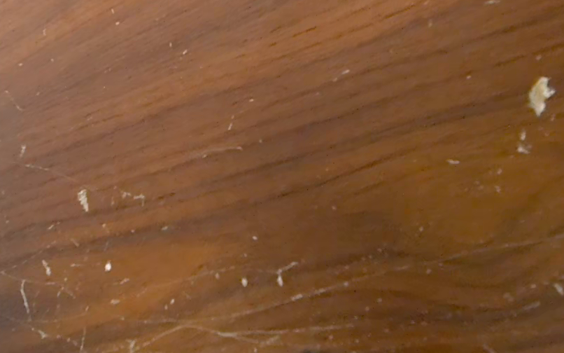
What's the camera depth reading for the spot at 316,175?
Answer: about 6.6 inches
What's the range from the camera to the spot at 344,252?
Answer: about 6.4 inches
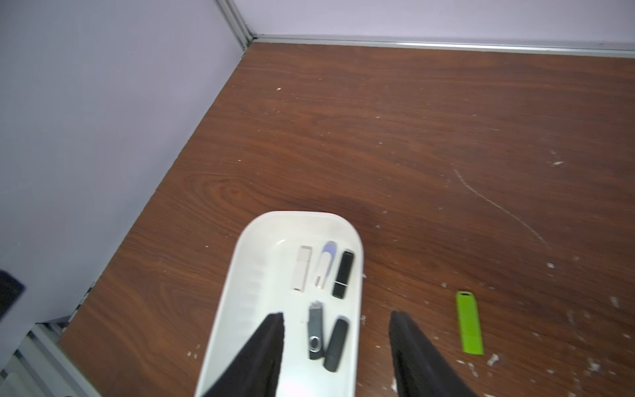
What's the camera depth reading for the spot at 539,64?
Answer: about 14.9 inches
What's the range from the camera to the spot at 518,42?
Answer: about 15.1 inches
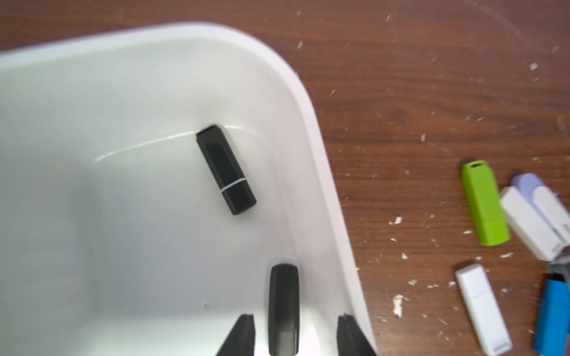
What's the camera depth reading for the spot at 524,132?
Answer: about 6.9 inches
What's the range from the camera to the spot at 406,117?
Answer: about 6.7 inches
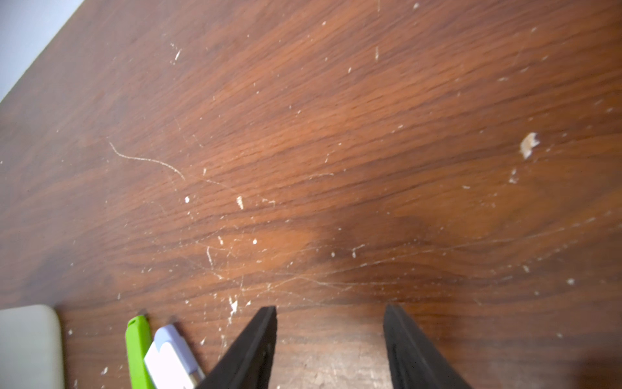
What's the camera depth reading for the spot at 463,373?
Answer: about 3.8 inches
What's the range from the camera to the spot at 74,172?
Answer: about 10.9 inches
